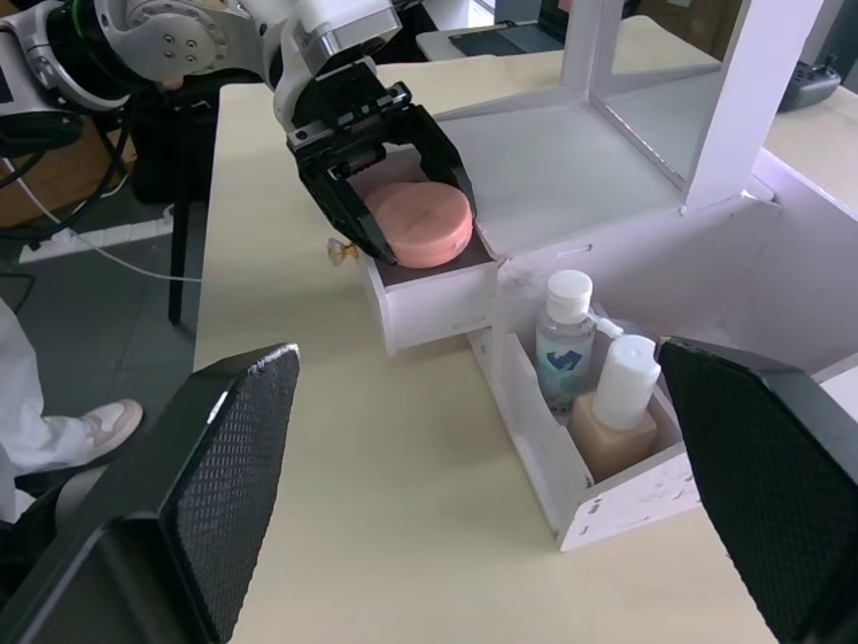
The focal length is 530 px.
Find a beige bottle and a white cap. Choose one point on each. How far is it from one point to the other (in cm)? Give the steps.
Beige bottle: pixel (611, 425), depth ~ 25.5 cm
White cap: pixel (630, 374), depth ~ 23.4 cm
Gap in the image plane ~ 2.7 cm
Depth gap = 25.5 - 23.4 = 2.1 cm
Straight-line distance = sqrt(gap in the image plane**2 + depth gap**2) = sqrt(2.7**2 + 2.1**2) = 3.4 cm
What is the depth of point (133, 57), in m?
0.329
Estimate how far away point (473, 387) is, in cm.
36.6
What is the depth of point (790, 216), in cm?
30.6
